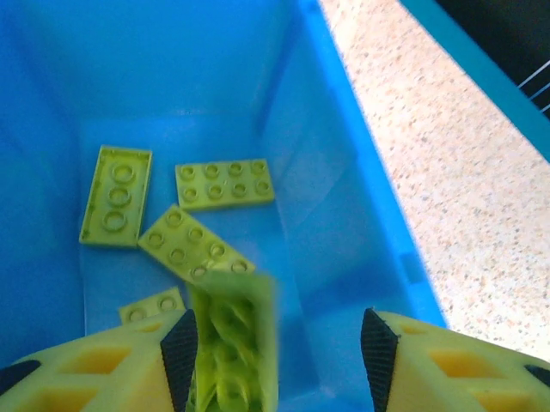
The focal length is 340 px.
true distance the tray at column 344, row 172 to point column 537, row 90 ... 36.2 cm
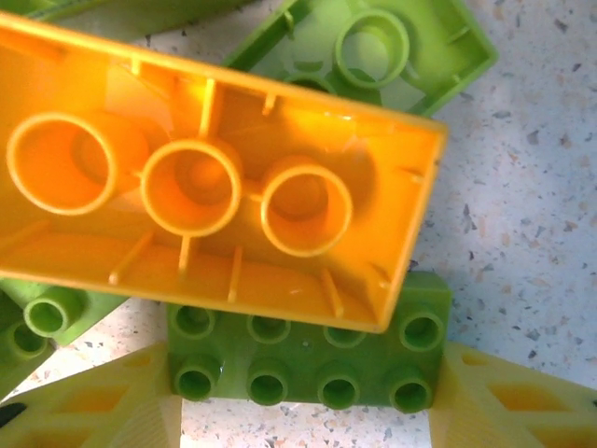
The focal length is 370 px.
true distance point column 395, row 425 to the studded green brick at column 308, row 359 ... 4.2 cm
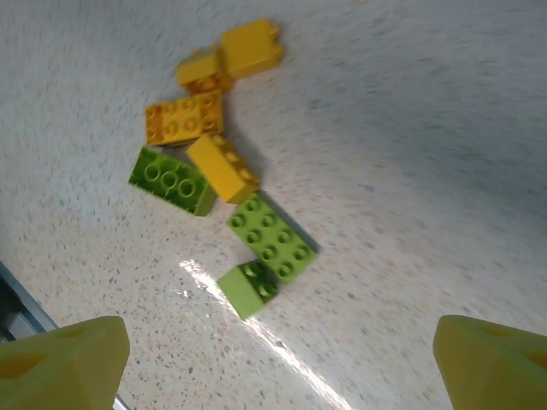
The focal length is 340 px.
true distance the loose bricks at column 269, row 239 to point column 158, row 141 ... 11.3 cm
